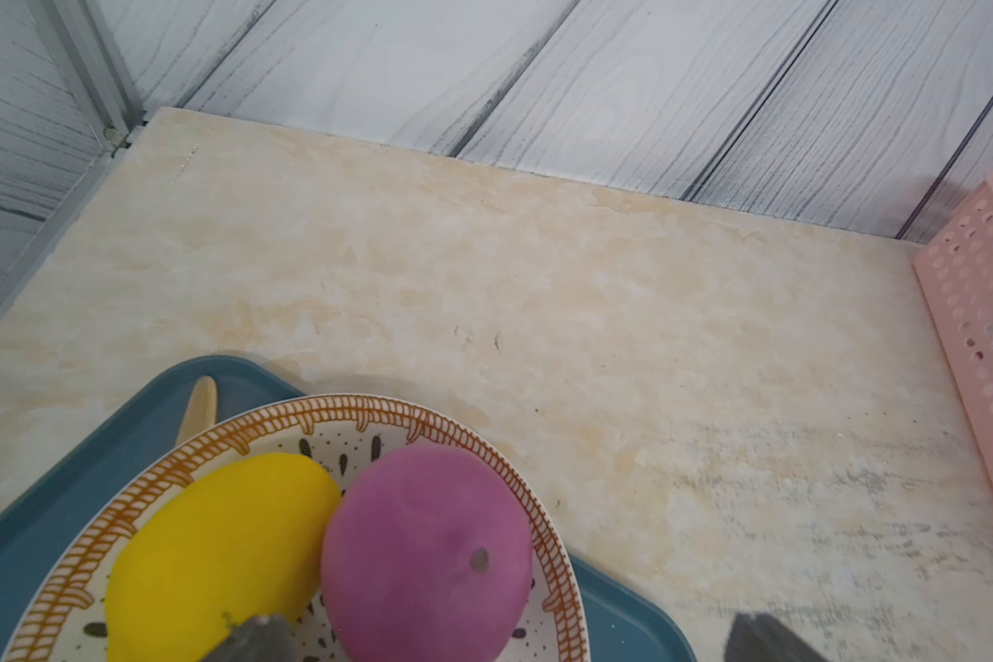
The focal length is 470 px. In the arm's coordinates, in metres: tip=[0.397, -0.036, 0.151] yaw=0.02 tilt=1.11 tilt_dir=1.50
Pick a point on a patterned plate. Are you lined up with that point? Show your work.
Patterned plate: pixel (315, 419)
Where the gripper would land, going straight down: (447, 655)
Offset right in the image ≈ -0.063 m
Offset up in the image ≈ 0.092 m
Image right, in the arm's axes = (cos(yaw), sin(yaw)) = (cos(0.02), sin(0.02)) = (1.000, 0.020)
Image up, in the arm's axes = (-sin(yaw), cos(yaw)) = (-0.020, 1.000)
Move = offset right × image right + offset up × image up = -0.063 × (1.000, 0.020) + 0.092 × (-0.020, 1.000) = (-0.065, 0.091) m
Target = tip + move = (0.397, -0.036) + (-0.065, 0.091) = (0.332, 0.055) m
Distance to move = √((-0.065)² + 0.091²) = 0.112 m
Lined up (within 0.02 m)? 0.112 ≥ 0.02, so no
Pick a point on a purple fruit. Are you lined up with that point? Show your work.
Purple fruit: pixel (426, 571)
Where the gripper would land, going straight down: (447, 655)
Offset right in the image ≈ -0.010 m
Offset up in the image ≈ 0.021 m
Image right, in the arm's axes = (cos(yaw), sin(yaw)) = (cos(0.02), sin(0.02)) = (1.000, 0.020)
Image up, in the arm's axes = (-sin(yaw), cos(yaw)) = (-0.020, 1.000)
Move = offset right × image right + offset up × image up = -0.010 × (1.000, 0.020) + 0.021 × (-0.020, 1.000) = (-0.010, 0.021) m
Target = tip + move = (0.397, -0.036) + (-0.010, 0.021) = (0.387, -0.015) m
Distance to move = √((-0.010)² + 0.021²) = 0.023 m
Lined up (within 0.02 m)? 0.023 ≥ 0.02, so no
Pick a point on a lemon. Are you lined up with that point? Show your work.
Lemon: pixel (221, 555)
Where the gripper would land, going straight down: (447, 655)
Offset right in the image ≈ -0.080 m
Offset up in the image ≈ 0.029 m
Image right, in the arm's axes = (cos(yaw), sin(yaw)) = (cos(0.02), sin(0.02)) = (1.000, 0.020)
Image up, in the arm's axes = (-sin(yaw), cos(yaw)) = (-0.020, 1.000)
Move = offset right × image right + offset up × image up = -0.080 × (1.000, 0.020) + 0.029 × (-0.020, 1.000) = (-0.081, 0.027) m
Target = tip + move = (0.397, -0.036) + (-0.081, 0.027) = (0.316, -0.009) m
Distance to move = √((-0.081)² + 0.027²) = 0.085 m
Lined up (within 0.02 m)? 0.085 ≥ 0.02, so no
